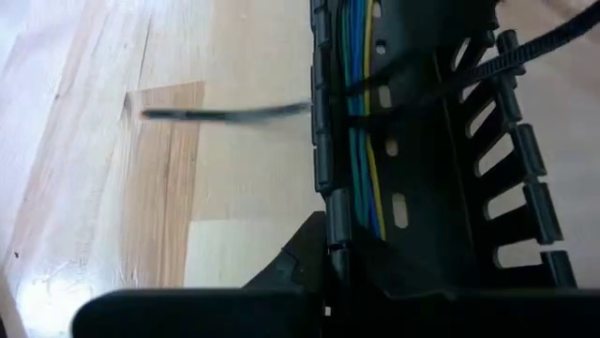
Question: What is the depth value of the slotted tray at <441, 178>? (Unit: meters) Roughly is fine. Use a full sentence.
Answer: The scene depth at the slotted tray at <441, 178> is 0.11 m.

Question: Where does the slotted tray at <441, 178> sit laterally compared with the fingertips? (Unit: meters) Roughly is fine. Use a full sentence.
Answer: With respect to the gripper tips, the lateral displacement of the slotted tray at <441, 178> is 0.04 m to the right.

Question: Up or down, in the image from the gripper's camera, to point the fingers at the slotted tray at <441, 178>? Use a full sentence.
Answer: Going by the hand-eye camera, the hand must shift toward the slotted tray at <441, 178> up.

